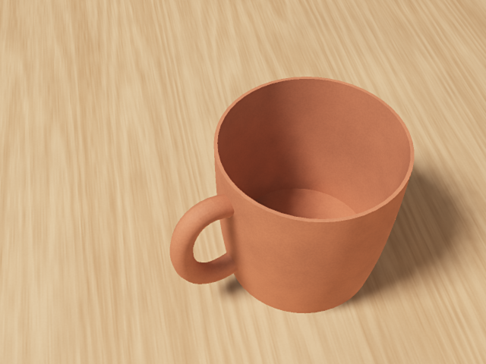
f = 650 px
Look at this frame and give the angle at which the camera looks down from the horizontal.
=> approximately 50 deg
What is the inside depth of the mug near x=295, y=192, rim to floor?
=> approximately 7.4 centimetres
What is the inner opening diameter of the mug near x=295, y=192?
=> approximately 8.0 centimetres
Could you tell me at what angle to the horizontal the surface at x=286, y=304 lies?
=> approximately 82 deg
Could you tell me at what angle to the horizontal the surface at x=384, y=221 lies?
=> approximately 89 deg
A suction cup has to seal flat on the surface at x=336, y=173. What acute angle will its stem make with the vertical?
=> approximately 84 deg
